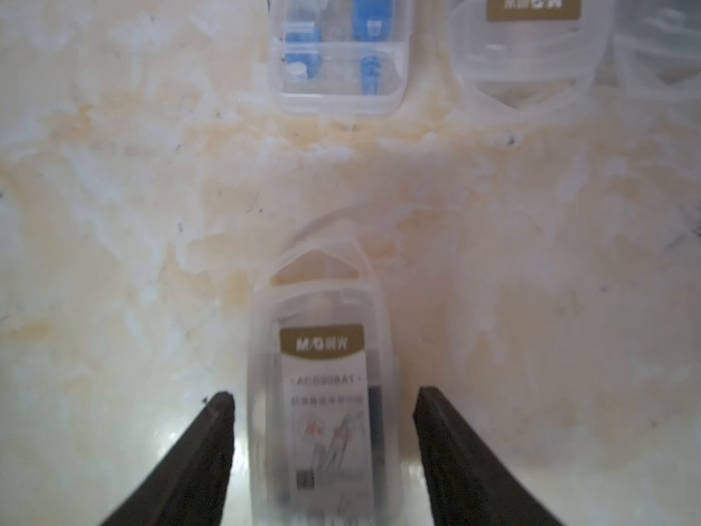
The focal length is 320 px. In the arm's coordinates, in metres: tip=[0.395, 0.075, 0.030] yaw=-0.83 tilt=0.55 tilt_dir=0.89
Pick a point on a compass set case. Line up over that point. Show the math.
Compass set case: pixel (322, 348)
Spot straight below the gripper: (322, 420)
Gap right in the picture ≈ 0.000 m
Gap up in the picture ≈ 0.021 m
Picture right, in the arm's axes = (cos(yaw), sin(yaw)) = (cos(-0.83), sin(-0.83)) = (0.675, -0.738)
Picture up, in the arm's axes = (-sin(yaw), cos(yaw)) = (0.738, 0.675)
Move = gap right * picture right + gap up * picture up = 0.000 * (0.675, -0.738) + 0.021 * (0.738, 0.675) = (0.015, 0.014) m
New position = tip + move = (0.395, 0.075) + (0.015, 0.014) = (0.410, 0.089) m
Distance to move = sqrt(0.015^2 + 0.014^2) = 0.021 m
Lined up to begin with (within 0.02 m)? 0.021 >= 0.02, so no
